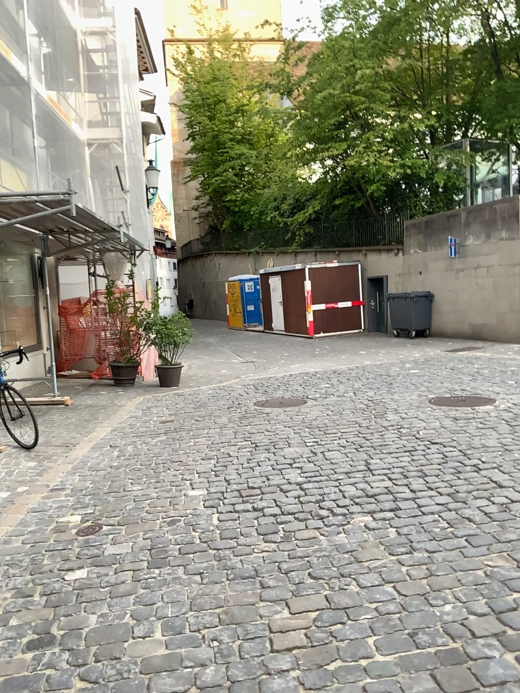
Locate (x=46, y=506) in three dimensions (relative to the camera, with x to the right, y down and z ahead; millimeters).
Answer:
(-1541, 1160, 4145)

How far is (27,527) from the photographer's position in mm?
3787

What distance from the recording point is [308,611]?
2631 mm

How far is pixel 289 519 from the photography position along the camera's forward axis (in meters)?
3.68

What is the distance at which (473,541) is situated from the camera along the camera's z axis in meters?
3.20

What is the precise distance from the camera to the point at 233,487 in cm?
434

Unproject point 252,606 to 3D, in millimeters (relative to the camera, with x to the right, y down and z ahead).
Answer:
(-43, 1226, 2707)

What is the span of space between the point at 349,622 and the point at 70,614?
1309 mm

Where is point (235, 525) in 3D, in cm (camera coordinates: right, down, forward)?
(-16, 114, 364)

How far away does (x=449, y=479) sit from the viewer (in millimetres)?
4211

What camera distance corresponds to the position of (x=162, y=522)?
374 cm

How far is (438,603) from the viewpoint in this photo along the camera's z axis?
2617 millimetres

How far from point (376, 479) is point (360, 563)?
4.36ft

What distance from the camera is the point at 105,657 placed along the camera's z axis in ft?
7.92
